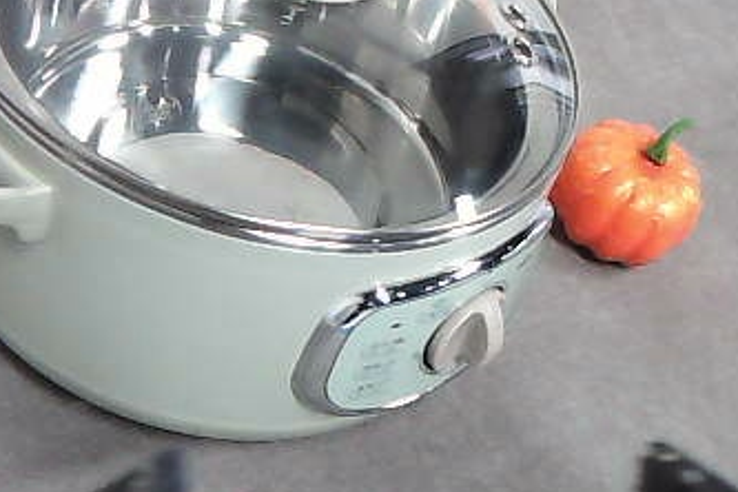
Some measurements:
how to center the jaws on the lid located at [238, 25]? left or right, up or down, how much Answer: Left 84 mm, up 16 mm
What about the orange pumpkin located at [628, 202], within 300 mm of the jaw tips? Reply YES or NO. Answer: NO
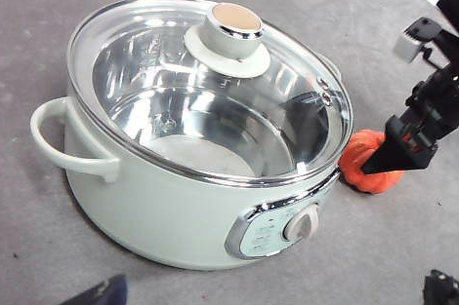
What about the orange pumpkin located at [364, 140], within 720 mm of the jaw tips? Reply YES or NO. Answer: YES
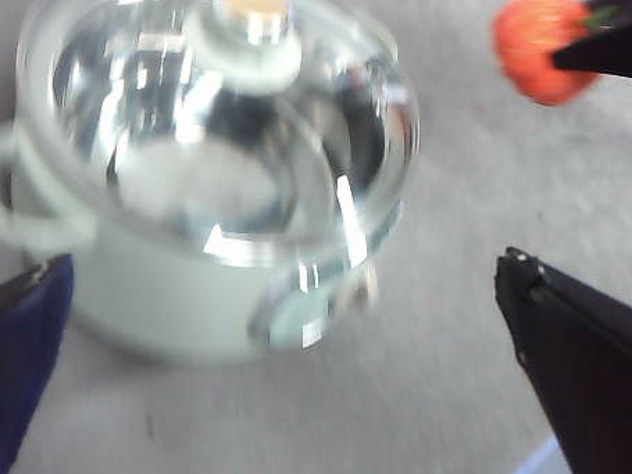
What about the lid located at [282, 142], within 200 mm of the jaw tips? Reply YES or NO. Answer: NO
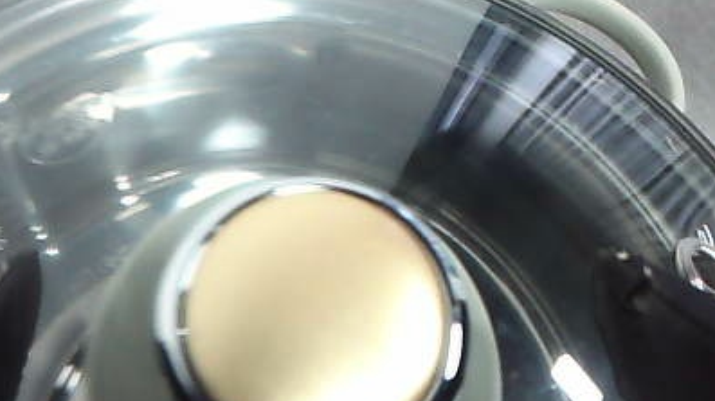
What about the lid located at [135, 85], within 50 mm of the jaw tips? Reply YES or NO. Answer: NO
